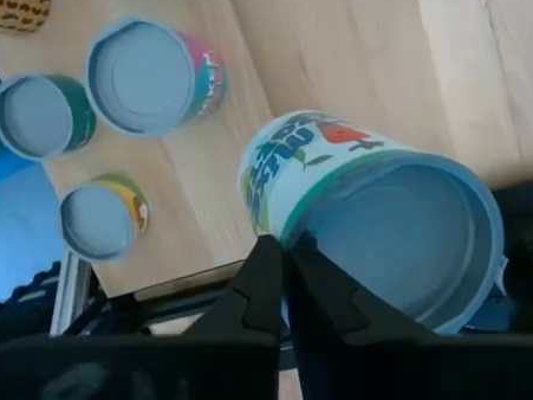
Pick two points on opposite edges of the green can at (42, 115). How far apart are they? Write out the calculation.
True size ≈ 6.1 cm
Edges: (28, 75), (56, 155)
Size in the image = sqrt((56 - 28)^2 + (155 - 75)^2) = 85 px
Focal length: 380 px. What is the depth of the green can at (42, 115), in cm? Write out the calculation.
Depth = focal length * true size / size in the image = 380 * 6.1 / 85 = 27.3 cm
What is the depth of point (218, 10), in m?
0.270
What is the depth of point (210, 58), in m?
0.249
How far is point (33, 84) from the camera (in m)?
0.276
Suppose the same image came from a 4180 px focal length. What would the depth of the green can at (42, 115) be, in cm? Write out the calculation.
Depth = focal length * true size / size in the image = 4180 * 6.1 / 85 = 300.0 cm
